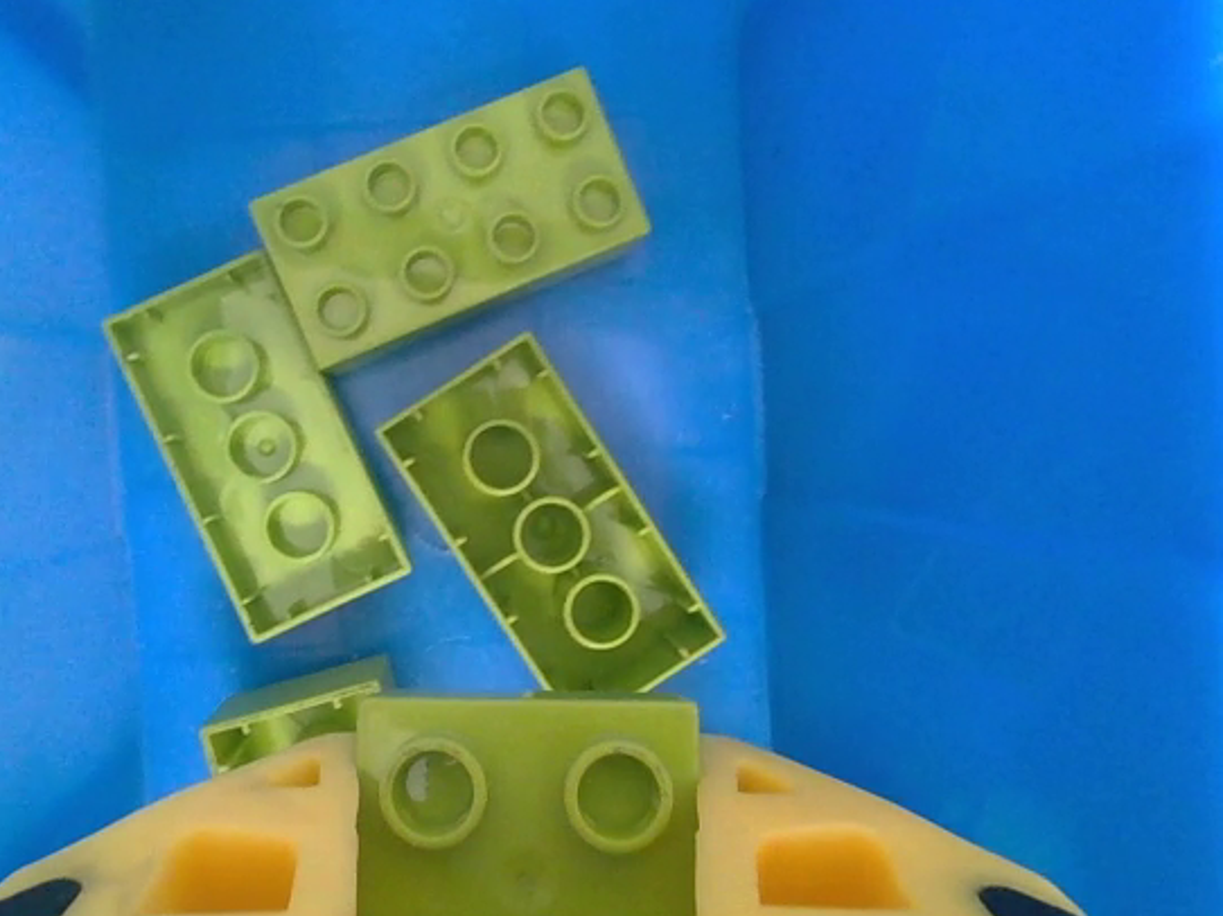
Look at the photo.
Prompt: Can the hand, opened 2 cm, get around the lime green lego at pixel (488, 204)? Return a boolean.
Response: false

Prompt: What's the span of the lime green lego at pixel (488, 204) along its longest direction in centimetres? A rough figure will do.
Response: 6

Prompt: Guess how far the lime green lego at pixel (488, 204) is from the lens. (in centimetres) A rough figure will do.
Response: 15

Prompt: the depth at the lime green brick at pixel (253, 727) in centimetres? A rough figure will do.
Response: 15

